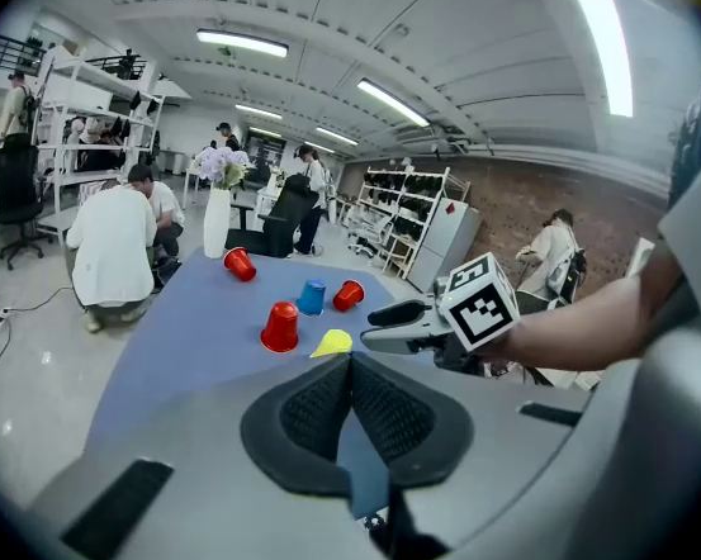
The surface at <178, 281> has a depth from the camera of 370 mm.
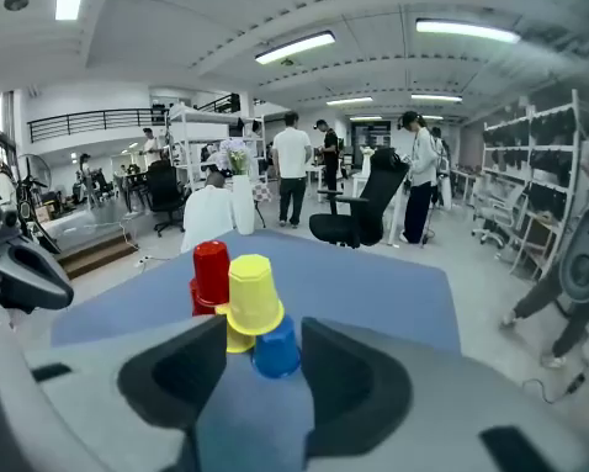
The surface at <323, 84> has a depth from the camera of 3935 mm.
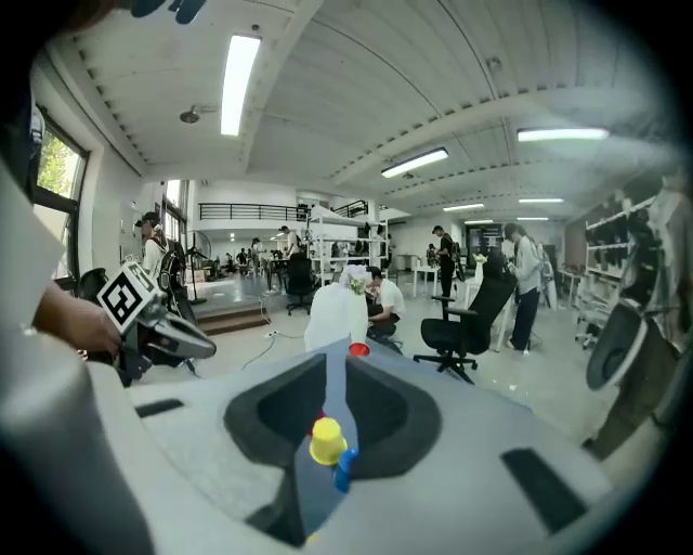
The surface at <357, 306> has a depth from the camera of 616 mm.
